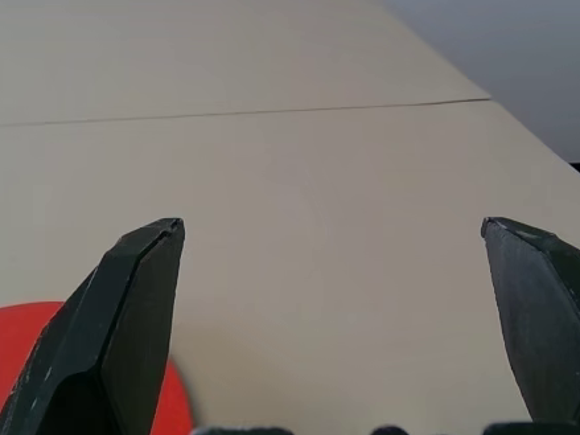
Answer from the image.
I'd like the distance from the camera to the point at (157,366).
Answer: 10.4 centimetres
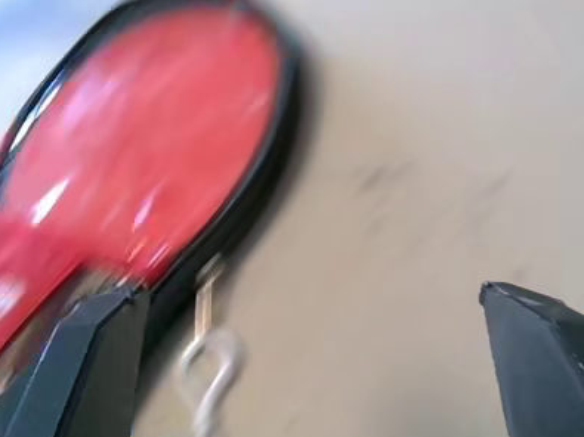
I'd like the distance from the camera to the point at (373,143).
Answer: 26.4 centimetres
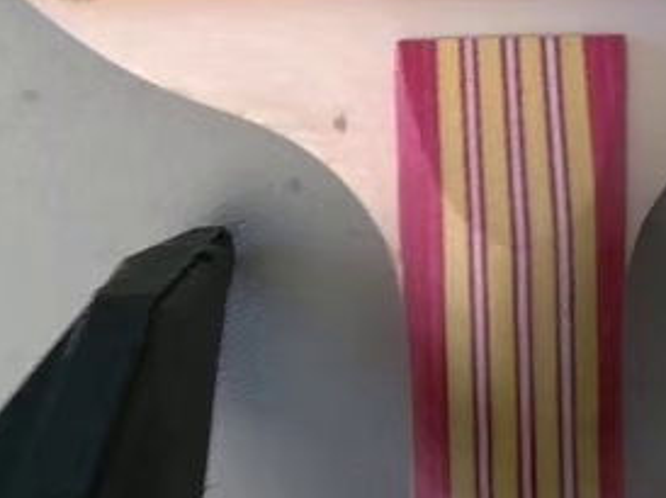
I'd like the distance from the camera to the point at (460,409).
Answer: 11.8 centimetres
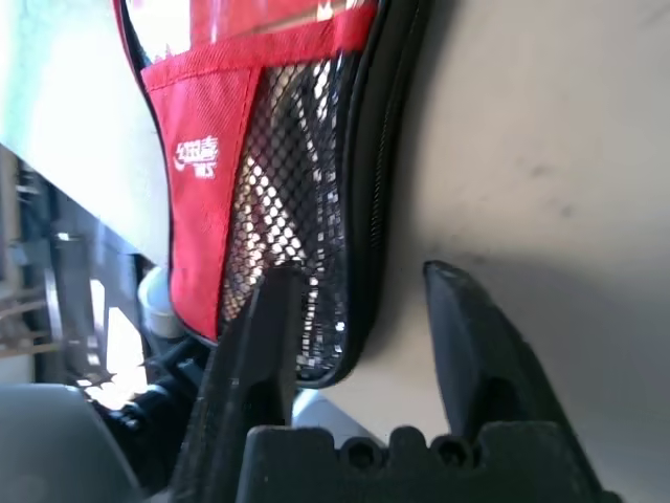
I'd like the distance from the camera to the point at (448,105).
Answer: 14.1 centimetres
